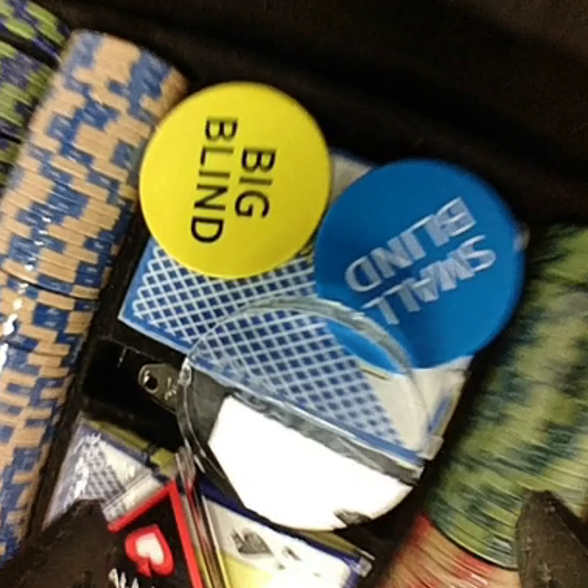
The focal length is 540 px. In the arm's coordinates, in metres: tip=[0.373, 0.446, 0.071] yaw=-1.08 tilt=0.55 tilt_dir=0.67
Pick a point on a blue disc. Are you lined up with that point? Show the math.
Blue disc: pixel (420, 243)
Spot straight below the gripper: (325, 476)
Offset right in the image: about 0.024 m
Offset up in the image: about 0.058 m
Image right, in the arm's axes = (cos(yaw), sin(yaw)) = (cos(-1.08), sin(-1.08)) = (0.471, -0.882)
Image up, in the arm's axes = (-sin(yaw), cos(yaw)) = (0.882, 0.471)
Move = offset right * image right + offset up * image up = 0.024 * (0.471, -0.882) + 0.058 * (0.882, 0.471) = (0.062, 0.006) m
New position = tip + move = (0.373, 0.446) + (0.062, 0.006) = (0.435, 0.452) m
Length of the move = sqrt(0.062^2 + 0.006^2) = 0.062 m
Lined up (within 0.02 m)? 0.062 >= 0.02, so no
